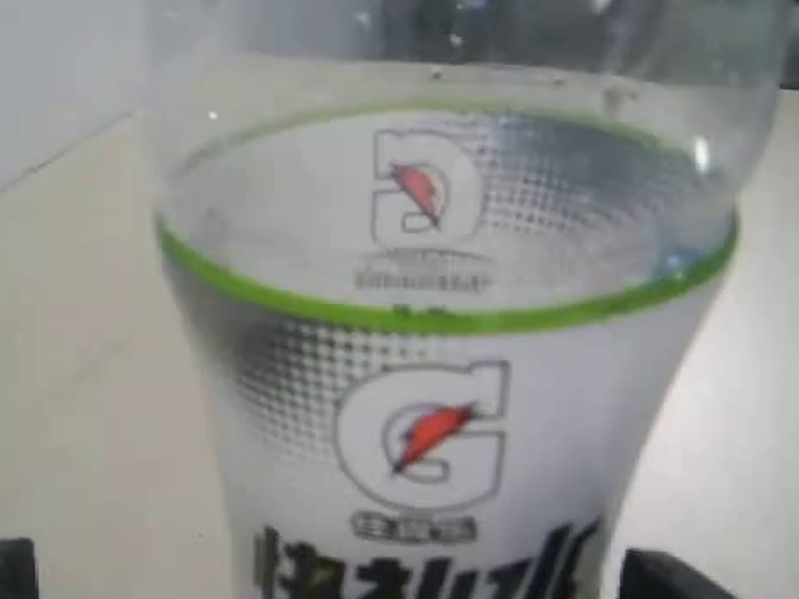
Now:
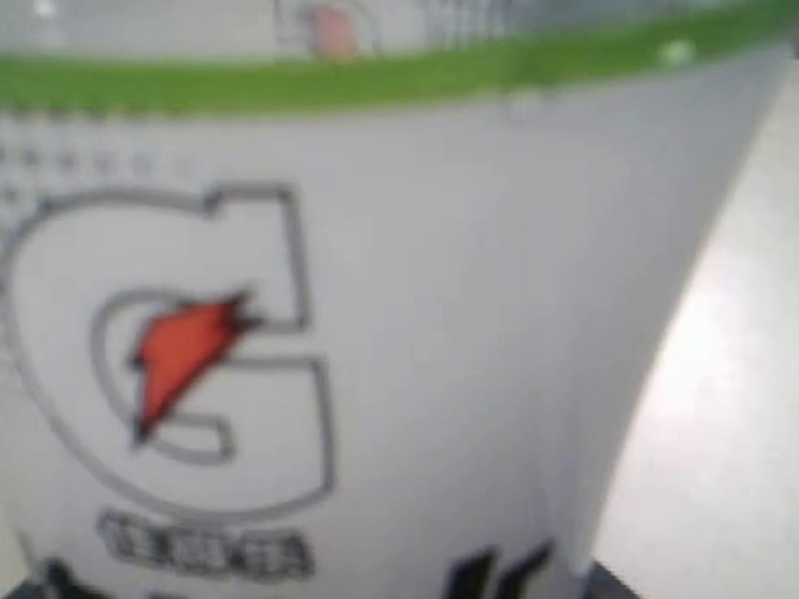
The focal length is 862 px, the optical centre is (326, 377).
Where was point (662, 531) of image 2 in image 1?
[626, 511]
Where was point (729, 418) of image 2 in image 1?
[675, 416]
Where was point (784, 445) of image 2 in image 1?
[719, 437]
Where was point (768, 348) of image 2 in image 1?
[703, 355]
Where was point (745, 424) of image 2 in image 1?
[687, 420]
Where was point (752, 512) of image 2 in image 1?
[696, 493]
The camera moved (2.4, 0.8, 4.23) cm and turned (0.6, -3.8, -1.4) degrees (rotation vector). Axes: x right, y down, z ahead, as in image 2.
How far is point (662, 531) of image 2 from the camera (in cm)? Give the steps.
Same point in image 1: (626, 511)
Lens distortion: small
Corrected for the turn = (626, 511) rotated by (-0.6, 3.8, 1.4) degrees = (689, 532)
Disparity in x = 689 - 662 = 27 px
Pixels from centre = 689 - 326 = 363 px
Depth = (focal length * move right - pixels from centre * move ahead) / disparity = (862 * 2.4 - 363 * 4.23) / 27 = (2068.8 - 1535.49) / 27 = 533.31 / 27 = 19.8 cm
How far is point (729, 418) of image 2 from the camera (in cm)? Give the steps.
Same point in image 1: (675, 416)
Lens distortion: small
Corrected for the turn = (675, 416) rotated by (-0.6, 3.8, 1.4) degrees = (742, 436)
Disparity in y = 436 - 418 = 18 px
Pixels from centre = 436 - 377 = 59 px
Depth = (focal length * move down - pixels from centre * move ahead) / disparity = (862 * 0.8 - 59 * 4.23) / 18 = (689.6 - 249.57) / 18 = 440.03 / 18 = 24.4 cm
